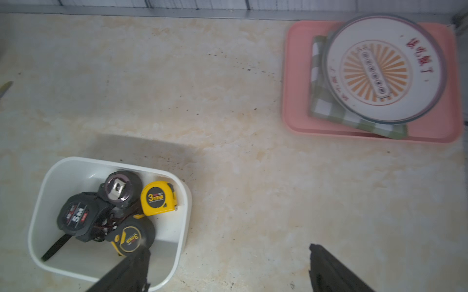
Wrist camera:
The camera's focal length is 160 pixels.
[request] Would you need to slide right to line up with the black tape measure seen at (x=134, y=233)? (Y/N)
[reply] N
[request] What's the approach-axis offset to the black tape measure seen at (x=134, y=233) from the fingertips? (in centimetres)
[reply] Approx. 12.4 centimetres.
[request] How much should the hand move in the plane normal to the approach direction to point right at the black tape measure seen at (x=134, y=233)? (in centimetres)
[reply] Left by 16.1 centimetres / down by 14.1 centimetres.
